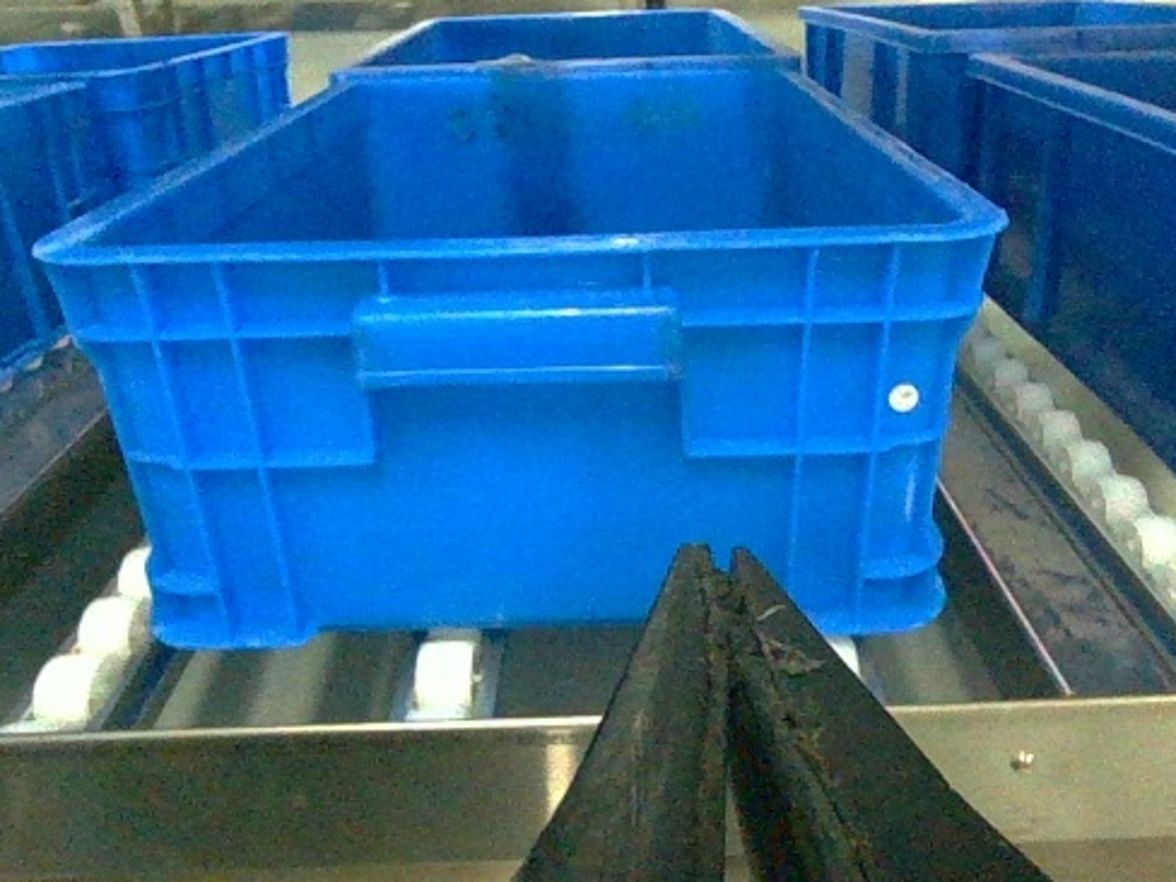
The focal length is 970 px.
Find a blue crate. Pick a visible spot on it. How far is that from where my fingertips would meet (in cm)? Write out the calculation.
Where the fingertips would meet: pixel (703, 585), depth ≈ 10.1 cm
Blue crate: pixel (524, 336), depth ≈ 29.9 cm
Ahead = object depth − fingertip depth = 29.9 − 10.1 = 19.8 cm
Right of the fingertips ≈ -3.8 cm
Down from the fingertips ≈ -3.2 cm
Distance = √(ahead² + right² + down²) = √(19.8² + (-3.8)² + (-3.2)²) = 20.4 cm
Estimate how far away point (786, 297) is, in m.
0.308
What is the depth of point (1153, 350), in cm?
49.6
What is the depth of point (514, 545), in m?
0.355
